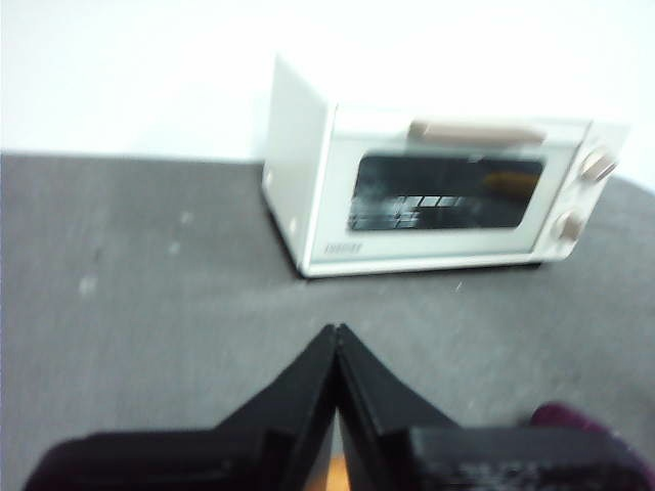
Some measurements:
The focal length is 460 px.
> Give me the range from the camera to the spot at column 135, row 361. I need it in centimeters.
Approximately 38.0 centimeters.
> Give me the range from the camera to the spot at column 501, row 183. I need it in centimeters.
Approximately 50.6 centimeters.
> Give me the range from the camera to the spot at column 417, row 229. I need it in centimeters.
Approximately 50.4 centimeters.
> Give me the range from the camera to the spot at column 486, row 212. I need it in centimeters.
Approximately 52.2 centimeters.
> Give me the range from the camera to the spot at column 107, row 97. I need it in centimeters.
Approximately 66.4 centimeters.
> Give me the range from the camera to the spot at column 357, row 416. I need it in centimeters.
Approximately 9.2 centimeters.
